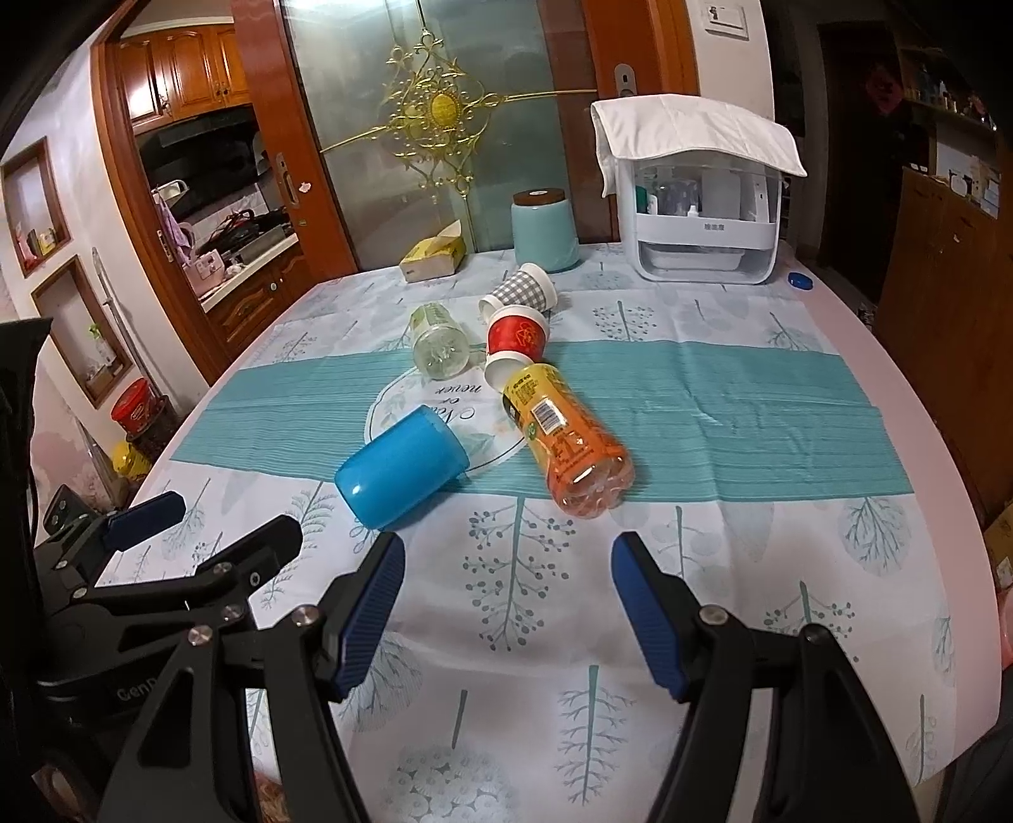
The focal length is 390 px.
Horizontal move in the image needed to bring the blue cup at 402,467 to the towel at 645,126: right.
Shifting the tissue box at 437,255 onto where the leaf-print cloth at 508,696 is means going, along the camera's axes, 12.8 cm to the right, 49.3 cm down and 43.9 cm back.
The blue cup at 402,467, as compared with the orange juice bottle at 585,467, is found further to the left in the image.
